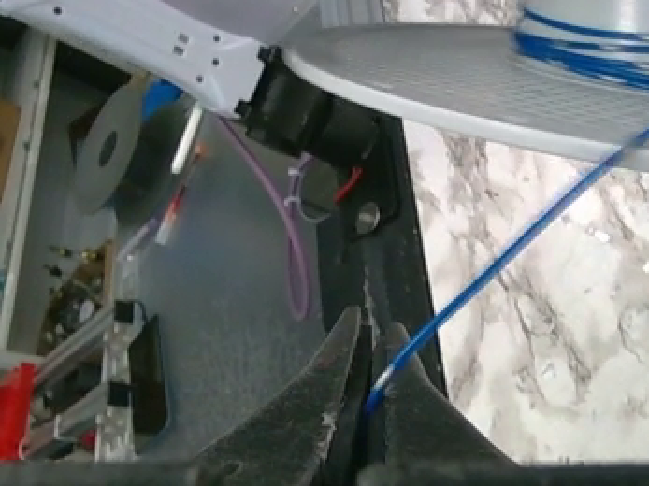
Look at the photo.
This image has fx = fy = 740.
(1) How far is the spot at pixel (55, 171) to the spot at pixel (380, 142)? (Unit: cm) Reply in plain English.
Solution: The spot at pixel (55, 171) and the spot at pixel (380, 142) sit about 224.3 cm from each other.
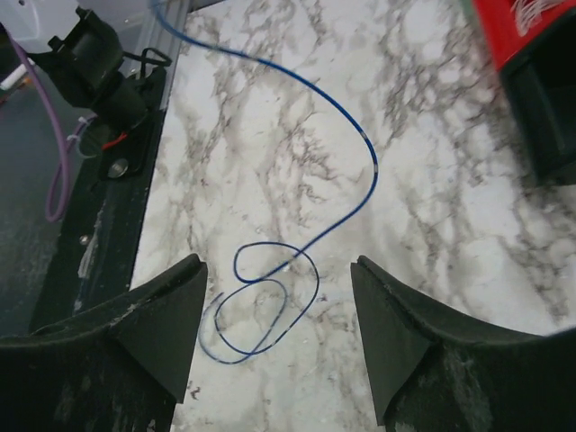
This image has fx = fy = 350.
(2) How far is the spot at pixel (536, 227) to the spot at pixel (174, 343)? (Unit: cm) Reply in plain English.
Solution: The spot at pixel (536, 227) and the spot at pixel (174, 343) sit about 28.6 cm from each other.
